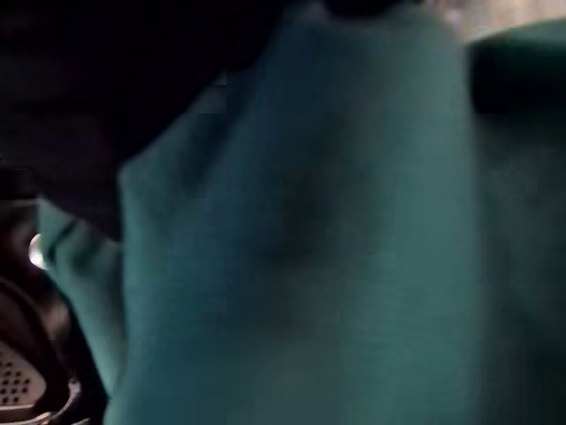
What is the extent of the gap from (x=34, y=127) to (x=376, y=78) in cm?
9.1

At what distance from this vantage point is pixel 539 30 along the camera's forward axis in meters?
0.063

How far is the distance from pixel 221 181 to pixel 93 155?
3.5cm

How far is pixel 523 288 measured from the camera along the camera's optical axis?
0.063 metres

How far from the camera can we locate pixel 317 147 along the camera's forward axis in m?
0.060

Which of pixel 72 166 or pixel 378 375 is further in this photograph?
pixel 72 166

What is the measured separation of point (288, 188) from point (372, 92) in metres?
0.027

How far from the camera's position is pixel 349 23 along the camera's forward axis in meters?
0.060

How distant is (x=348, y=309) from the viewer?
5.5cm

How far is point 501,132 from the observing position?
0.225ft

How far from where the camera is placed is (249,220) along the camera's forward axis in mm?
60

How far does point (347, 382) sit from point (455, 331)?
2.5cm

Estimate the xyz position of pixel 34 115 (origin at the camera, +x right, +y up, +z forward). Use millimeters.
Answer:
(-68, 32, 78)

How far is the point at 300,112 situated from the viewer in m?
0.061

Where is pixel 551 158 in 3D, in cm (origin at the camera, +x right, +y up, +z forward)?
(6.3, 1.6, 6.3)

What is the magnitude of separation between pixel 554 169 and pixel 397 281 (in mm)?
48

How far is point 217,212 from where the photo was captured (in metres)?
0.062

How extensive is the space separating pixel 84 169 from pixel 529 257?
112 millimetres

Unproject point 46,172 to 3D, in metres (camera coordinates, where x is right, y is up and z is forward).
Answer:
(-0.063, 0.015, 0.076)
